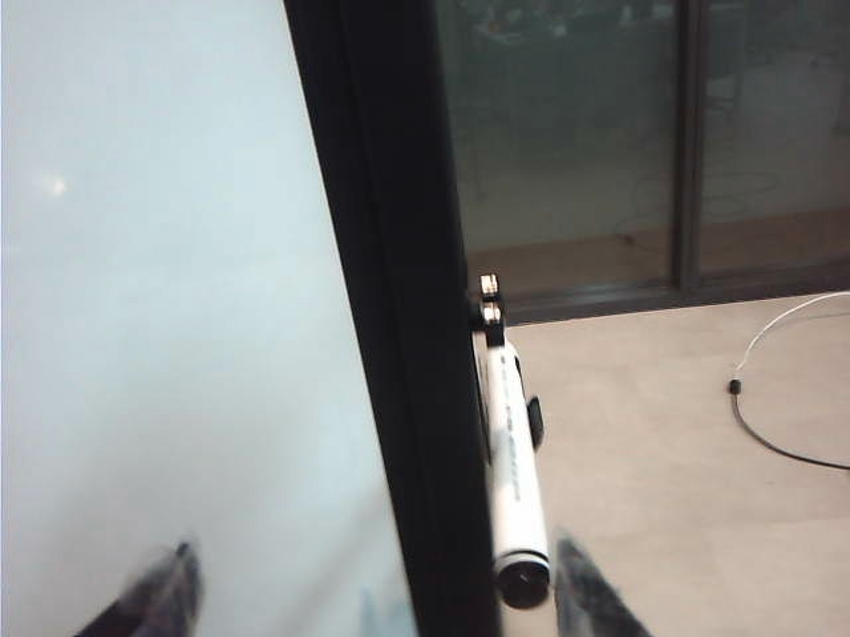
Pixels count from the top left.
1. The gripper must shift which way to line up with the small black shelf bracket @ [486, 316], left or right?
Right.
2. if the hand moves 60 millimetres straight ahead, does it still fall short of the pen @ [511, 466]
Yep.
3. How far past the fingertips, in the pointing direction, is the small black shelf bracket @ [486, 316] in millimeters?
Approximately 96 millimetres.
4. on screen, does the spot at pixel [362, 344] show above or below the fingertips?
Above.
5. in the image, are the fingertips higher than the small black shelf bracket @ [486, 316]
Nope.
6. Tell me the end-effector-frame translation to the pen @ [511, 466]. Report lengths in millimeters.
Right: 32 millimetres, down: 59 millimetres, forward: 77 millimetres.
